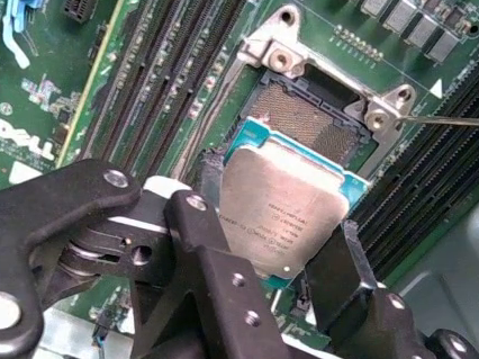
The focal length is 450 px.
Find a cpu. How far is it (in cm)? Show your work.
Location: (281, 204)
Endpoints: (225, 156), (326, 239)
Size in the image = sqrt((326 - 225)^2 + (239 - 156)^2) = 131 px
Physical size: about 4.4 cm
Depth = focal length * physical size / size in the image = 450 * 4.4 / 131 = 15.1 cm
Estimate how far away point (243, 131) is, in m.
0.136
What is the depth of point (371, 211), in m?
0.205
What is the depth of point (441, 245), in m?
0.216
